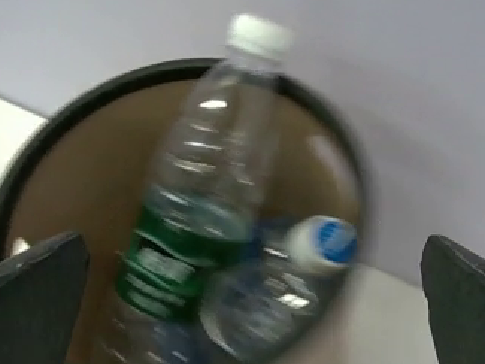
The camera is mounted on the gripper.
To slide the green label at (169, 266) toward the blue-capped bottle at (258, 303), which way should I push it, right or left, from the camera's view? right
Would a small pan to the left move the green label at (169, 266) closer to the edge of the picture? no
